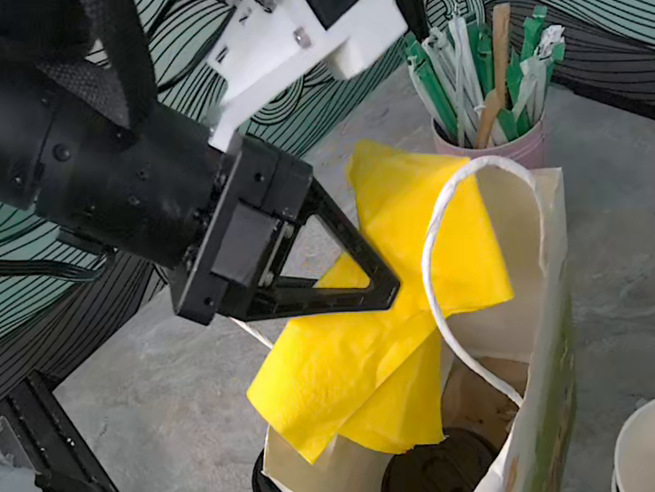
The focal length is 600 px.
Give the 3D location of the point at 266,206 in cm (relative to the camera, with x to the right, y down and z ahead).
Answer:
(-2.1, -1.2, 22.1)

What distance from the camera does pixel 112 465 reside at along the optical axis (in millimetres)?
636

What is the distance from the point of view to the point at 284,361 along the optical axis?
286mm

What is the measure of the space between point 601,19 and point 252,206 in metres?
0.676

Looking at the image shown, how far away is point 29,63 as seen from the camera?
205mm

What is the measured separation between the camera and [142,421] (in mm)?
662

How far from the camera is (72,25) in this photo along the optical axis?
200 mm

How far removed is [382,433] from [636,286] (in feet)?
1.328

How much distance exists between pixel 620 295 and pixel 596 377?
0.092m

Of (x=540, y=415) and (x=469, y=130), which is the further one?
(x=469, y=130)

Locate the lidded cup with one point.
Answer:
(438,470)

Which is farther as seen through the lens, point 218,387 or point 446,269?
point 218,387

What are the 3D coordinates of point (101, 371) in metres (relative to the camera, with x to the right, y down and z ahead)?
(-0.276, 0.148, 0.732)

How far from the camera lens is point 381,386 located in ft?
0.980

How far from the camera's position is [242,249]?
8.69 inches

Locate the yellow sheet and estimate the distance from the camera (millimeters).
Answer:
(359,373), 290 millimeters

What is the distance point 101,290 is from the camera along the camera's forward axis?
0.793 metres

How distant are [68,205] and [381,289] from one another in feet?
0.450

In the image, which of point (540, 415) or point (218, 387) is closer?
point (540, 415)
